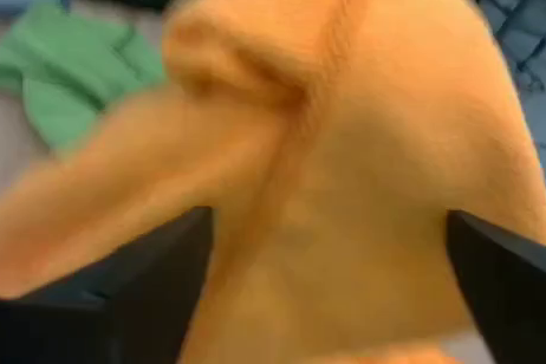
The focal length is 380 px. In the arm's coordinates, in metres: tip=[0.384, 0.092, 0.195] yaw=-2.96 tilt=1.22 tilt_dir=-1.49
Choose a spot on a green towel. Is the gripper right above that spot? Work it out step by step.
Green towel: at (72, 60)
Going straight down, the gripper lands at: (332, 221)
Gap right in the picture ≈ -0.197 m
Gap up in the picture ≈ 0.267 m
Picture right, in the arm's axes = (cos(yaw), sin(yaw)) = (cos(-2.96), sin(-2.96)) = (-0.984, -0.181)
Picture up, in the arm's axes = (-sin(yaw), cos(yaw)) = (0.181, -0.984)
Move = gap right · picture right + gap up · picture up = -0.197 · (-0.984, -0.181) + 0.267 · (0.181, -0.984) = (0.242, -0.227) m
Goal = tip + move = (0.384, 0.092) + (0.242, -0.227) = (0.626, -0.135) m
Length of the move = √(0.242² + (-0.227)²) = 0.332 m
Lined up (within 0.02 m)? 0.332 ≥ 0.02, so no
